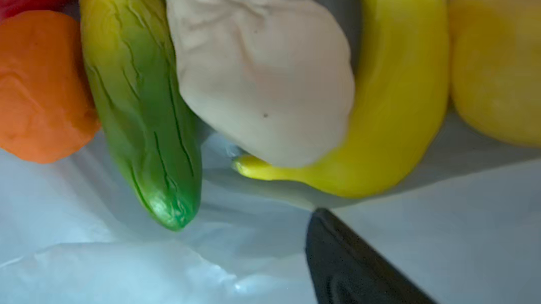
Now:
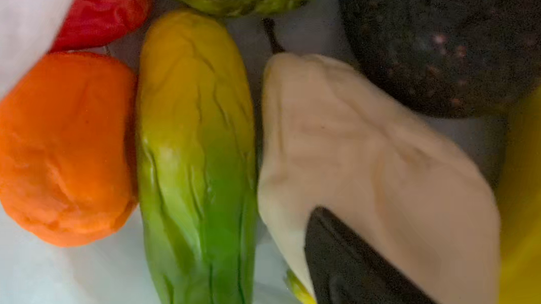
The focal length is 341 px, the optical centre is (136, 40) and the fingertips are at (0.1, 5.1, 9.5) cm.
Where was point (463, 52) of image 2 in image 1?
out of view
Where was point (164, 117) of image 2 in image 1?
[97, 34]
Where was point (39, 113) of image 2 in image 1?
[1, 48]
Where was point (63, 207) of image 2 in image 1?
[30, 111]
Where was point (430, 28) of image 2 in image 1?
out of view
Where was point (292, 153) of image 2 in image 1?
[188, 47]
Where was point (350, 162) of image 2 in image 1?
[222, 36]
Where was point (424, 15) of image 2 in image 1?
out of view
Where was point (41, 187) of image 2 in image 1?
[11, 100]
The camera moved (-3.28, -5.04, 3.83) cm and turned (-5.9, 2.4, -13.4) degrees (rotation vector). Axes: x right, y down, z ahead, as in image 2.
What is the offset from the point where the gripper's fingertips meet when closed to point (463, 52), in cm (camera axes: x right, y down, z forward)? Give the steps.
Match in image 1: out of view, so can't triangulate
Estimated depth: about 9.6 cm
Right of the camera = (x - centre x) * depth / focal length = (463 - 136) * 9.6 / 341 = 9.2 cm
Down from the camera = (y - centre y) * depth / focal length = (52 - 40) * 9.6 / 341 = 0.3 cm
From the fingertips = (right, down, depth) - fingertips = (9.2, 0.3, 9.6) - (0.1, 5.1, 9.5) = (9.1, -4.8, 0.1) cm
Between the fingers? no
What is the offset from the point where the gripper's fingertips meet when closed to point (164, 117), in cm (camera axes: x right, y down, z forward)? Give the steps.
Match in image 1: (97, 34)
Lens distortion: small
With the camera's turn undone = (97, 34) rotated by (5.9, -2.4, 13.4) degrees = (89, -12)
Disparity in y = -12 - 117 = -129 px
Pixels from centre = -12 - 40 = -52 px
Depth = (focal length * move down - pixels from centre * move ahead) / disparity = (341 * (-5.04) - (-52) * 3.83) / (-129) = (-1718.64 - (-199.16)) / (-129) = -1519.48 / (-129) = 11.8 cm
Right of the camera: about 1.0 cm
Down from the camera: about 2.5 cm
From the fingertips = (right, down, depth) - fingertips = (1.0, 2.5, 11.8) - (0.1, 5.1, 9.5) = (0.9, -2.6, 2.3) cm
Between the fingers? no
